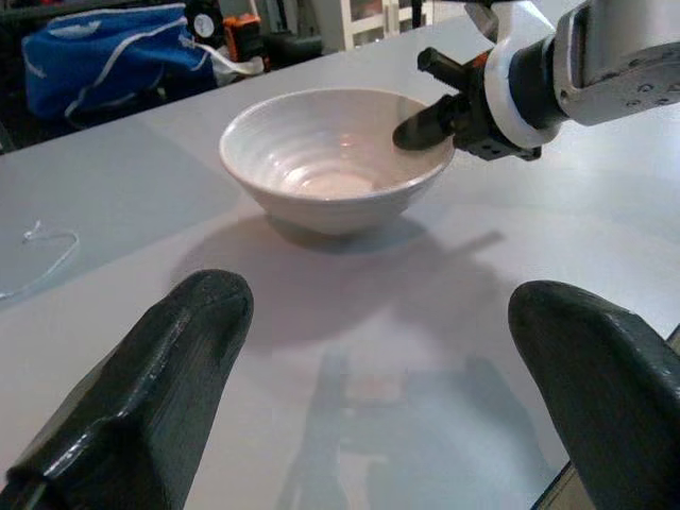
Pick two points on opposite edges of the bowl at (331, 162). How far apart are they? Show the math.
True span ≈ 15.0 cm
Edge pixels: (222, 162), (449, 162)
Apparent span = 449 - 222 = 227 px
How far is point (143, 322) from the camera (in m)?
0.071
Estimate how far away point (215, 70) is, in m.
0.792
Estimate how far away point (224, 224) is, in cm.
36.1
